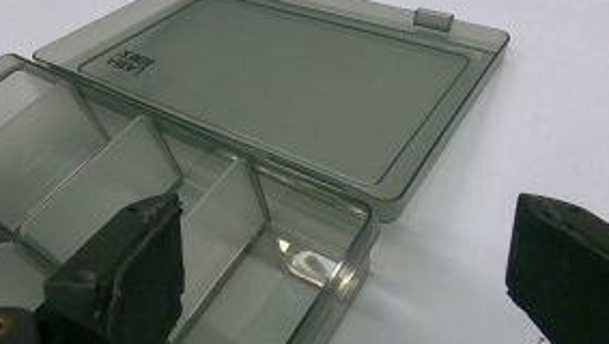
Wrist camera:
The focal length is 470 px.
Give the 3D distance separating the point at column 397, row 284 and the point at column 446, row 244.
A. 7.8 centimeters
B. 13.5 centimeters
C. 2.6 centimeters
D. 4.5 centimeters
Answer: C
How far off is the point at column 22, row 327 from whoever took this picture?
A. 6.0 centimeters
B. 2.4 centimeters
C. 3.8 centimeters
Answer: A
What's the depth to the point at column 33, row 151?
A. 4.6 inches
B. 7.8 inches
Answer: B
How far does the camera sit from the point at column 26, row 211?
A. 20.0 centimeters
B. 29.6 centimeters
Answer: A
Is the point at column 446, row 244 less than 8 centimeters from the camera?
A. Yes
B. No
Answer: B
